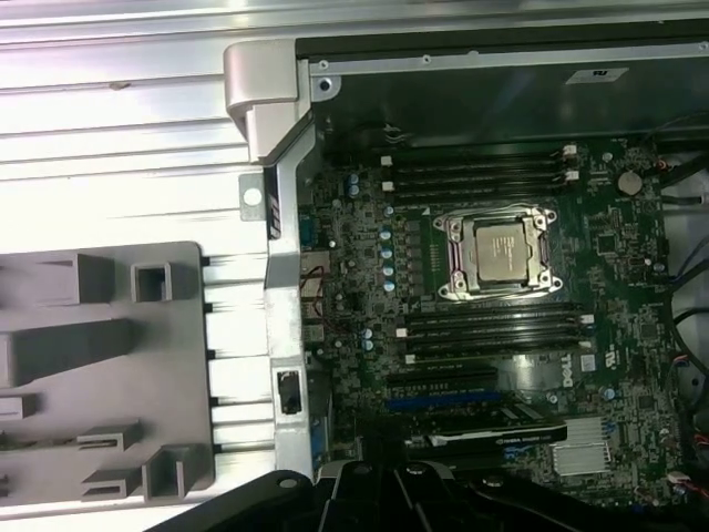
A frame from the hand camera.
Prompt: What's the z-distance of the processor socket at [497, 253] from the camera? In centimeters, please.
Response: 35.2 centimeters

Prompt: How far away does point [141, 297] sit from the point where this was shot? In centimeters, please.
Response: 33.1 centimeters

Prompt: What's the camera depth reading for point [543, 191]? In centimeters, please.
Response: 36.1 centimeters

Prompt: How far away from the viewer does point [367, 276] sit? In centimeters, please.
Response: 35.7 centimeters

